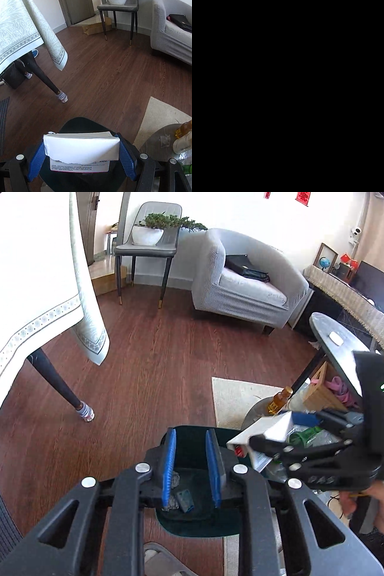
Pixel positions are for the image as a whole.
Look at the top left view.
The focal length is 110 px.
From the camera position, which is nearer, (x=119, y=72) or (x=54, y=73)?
(x=119, y=72)

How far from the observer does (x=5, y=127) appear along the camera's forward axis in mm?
616

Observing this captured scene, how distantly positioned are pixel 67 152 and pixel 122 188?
1.601 ft

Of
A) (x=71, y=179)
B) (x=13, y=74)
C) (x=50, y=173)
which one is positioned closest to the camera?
(x=50, y=173)

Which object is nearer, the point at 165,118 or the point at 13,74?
the point at 165,118

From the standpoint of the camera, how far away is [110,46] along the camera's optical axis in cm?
108.5

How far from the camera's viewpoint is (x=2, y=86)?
0.946 m

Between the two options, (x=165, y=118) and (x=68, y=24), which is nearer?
(x=165, y=118)

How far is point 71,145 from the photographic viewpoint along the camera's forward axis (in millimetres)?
94

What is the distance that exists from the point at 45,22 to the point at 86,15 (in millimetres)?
2299

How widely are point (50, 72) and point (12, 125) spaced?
1.883ft

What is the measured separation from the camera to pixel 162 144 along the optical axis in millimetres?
361

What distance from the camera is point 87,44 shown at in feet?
3.808

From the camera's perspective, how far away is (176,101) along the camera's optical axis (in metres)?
0.619

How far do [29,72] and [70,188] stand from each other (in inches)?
40.51

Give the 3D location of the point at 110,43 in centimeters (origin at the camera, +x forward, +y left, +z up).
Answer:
(112.2, -17.0, 57.6)

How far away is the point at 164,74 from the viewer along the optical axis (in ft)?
2.535

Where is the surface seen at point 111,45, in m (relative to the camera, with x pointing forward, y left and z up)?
(1.089, -0.180, 0.535)

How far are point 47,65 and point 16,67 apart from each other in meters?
0.316

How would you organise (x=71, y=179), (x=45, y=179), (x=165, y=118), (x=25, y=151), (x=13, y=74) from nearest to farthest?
(x=25, y=151), (x=45, y=179), (x=71, y=179), (x=165, y=118), (x=13, y=74)

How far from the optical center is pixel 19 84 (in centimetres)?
88.1

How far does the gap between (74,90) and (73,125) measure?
0.459 metres

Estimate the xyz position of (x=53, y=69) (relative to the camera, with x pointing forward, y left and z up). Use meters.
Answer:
(0.955, 0.392, 0.259)
